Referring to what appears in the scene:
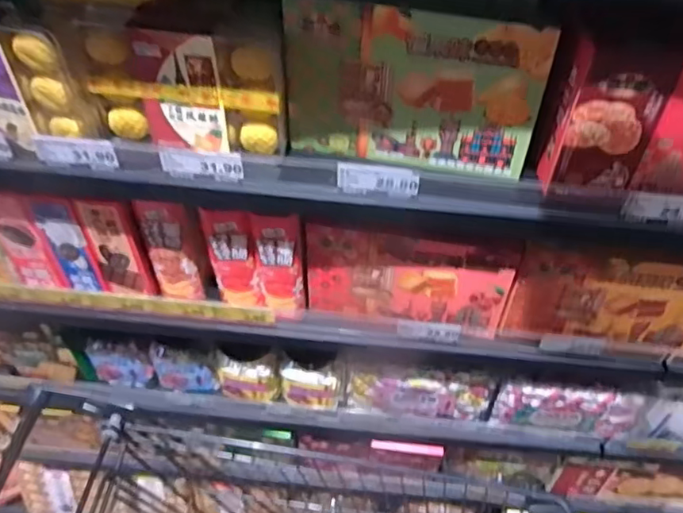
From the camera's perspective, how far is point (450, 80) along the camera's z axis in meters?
0.58

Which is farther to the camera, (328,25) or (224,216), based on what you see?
(224,216)

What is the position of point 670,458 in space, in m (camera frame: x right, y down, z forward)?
(0.648, 0.396, 1.056)

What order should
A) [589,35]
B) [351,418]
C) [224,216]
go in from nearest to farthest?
[589,35]
[224,216]
[351,418]

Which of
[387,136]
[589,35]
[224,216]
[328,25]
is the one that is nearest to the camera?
[589,35]

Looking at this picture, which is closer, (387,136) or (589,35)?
(589,35)

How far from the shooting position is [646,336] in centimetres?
78.8

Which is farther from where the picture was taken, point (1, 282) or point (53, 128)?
point (1, 282)

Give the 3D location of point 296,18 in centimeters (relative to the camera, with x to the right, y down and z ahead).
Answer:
(-4.5, -24.8, 58.1)

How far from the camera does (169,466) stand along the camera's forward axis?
957 millimetres

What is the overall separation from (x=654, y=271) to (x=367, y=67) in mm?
449

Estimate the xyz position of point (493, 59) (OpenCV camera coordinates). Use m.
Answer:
(0.158, -0.202, 0.559)

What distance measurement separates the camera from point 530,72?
55.6 centimetres

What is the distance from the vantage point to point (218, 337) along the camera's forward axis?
944 mm

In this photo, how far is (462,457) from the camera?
1185 millimetres

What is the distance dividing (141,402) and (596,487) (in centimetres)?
93.1

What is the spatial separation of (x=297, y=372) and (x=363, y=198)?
450 mm

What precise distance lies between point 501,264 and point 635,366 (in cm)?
32.7

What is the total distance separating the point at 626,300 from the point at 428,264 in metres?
0.28

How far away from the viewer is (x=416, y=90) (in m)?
0.60

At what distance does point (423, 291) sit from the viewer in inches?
30.66

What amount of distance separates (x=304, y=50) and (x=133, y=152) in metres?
0.23

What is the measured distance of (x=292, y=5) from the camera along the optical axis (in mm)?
573
